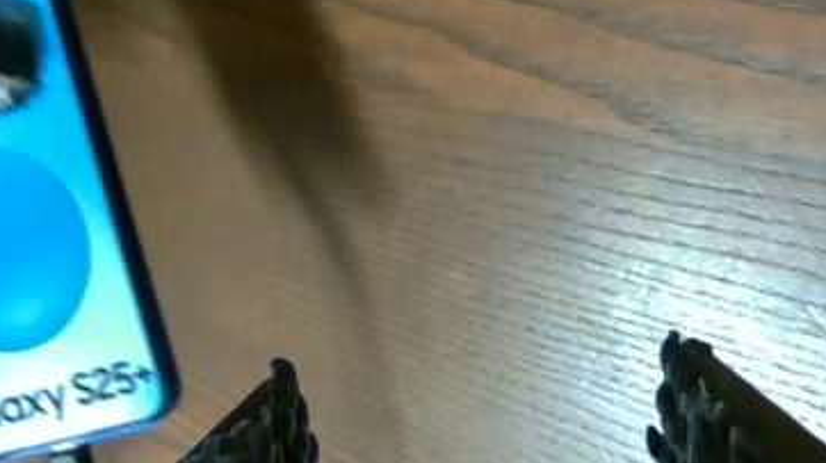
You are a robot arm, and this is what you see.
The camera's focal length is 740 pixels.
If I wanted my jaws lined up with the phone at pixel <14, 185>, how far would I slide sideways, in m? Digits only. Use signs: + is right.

-0.116

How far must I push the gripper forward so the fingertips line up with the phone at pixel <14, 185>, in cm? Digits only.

9.8

